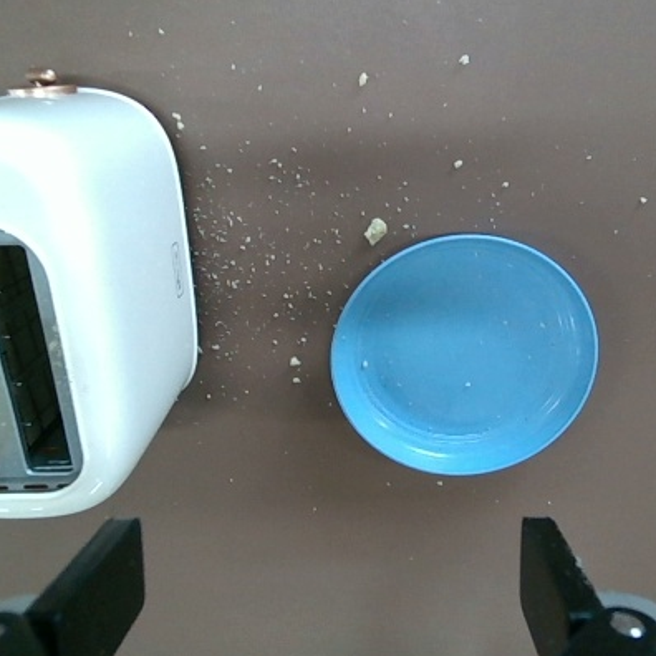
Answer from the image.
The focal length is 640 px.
Tell me how wide the blue plate located at (466,340) is.
Answer:
19.7 cm
Which has the lower depth value, the toaster located at (40,191) or the blue plate located at (466,340)?
Answer:
the toaster
